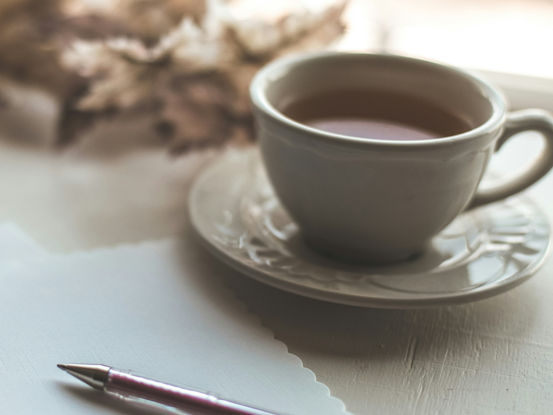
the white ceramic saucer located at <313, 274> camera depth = 17 in
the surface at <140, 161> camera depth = 22 in
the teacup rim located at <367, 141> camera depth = 16 in
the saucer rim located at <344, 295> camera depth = 16 in
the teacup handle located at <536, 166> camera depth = 17 in
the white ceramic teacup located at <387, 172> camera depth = 16 in
